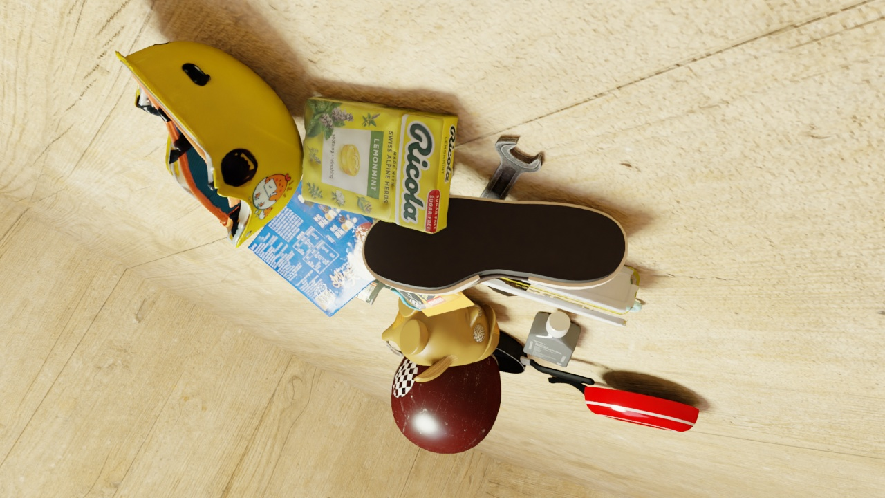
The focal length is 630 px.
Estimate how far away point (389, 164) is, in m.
0.661
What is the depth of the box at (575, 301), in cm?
82.1
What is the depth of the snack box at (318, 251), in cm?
84.8
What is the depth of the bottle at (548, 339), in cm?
108.7
